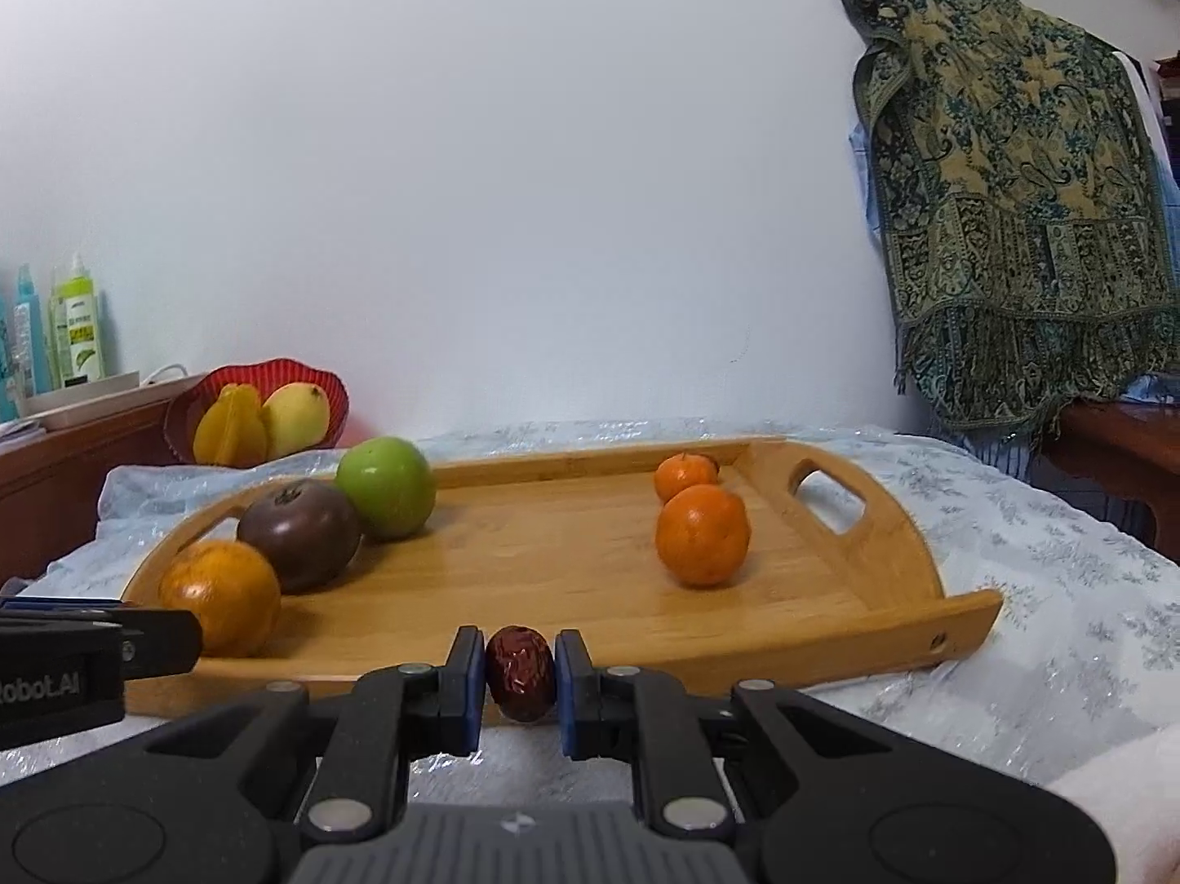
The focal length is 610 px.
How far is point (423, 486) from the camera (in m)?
0.338
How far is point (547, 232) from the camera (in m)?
0.699
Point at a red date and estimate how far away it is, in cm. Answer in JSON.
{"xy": [520, 664], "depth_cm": 12.6}
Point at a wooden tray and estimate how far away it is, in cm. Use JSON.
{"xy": [543, 542], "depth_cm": 32.2}
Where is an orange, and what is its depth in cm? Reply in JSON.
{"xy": [701, 535], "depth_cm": 24.1}
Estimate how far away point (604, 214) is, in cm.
68.7
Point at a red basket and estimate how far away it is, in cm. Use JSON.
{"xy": [271, 373], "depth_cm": 73.5}
